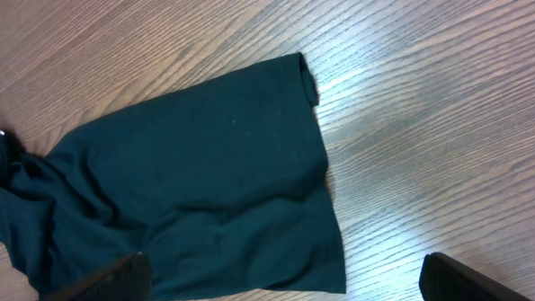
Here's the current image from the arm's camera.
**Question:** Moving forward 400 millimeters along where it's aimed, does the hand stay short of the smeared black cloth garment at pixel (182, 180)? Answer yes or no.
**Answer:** No.

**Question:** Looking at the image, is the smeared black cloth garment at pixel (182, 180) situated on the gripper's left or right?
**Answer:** Easy: left.

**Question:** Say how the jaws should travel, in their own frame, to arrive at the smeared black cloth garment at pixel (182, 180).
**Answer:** It's 143 millimeters to the left, 120 millimeters down and 281 millimeters forward.

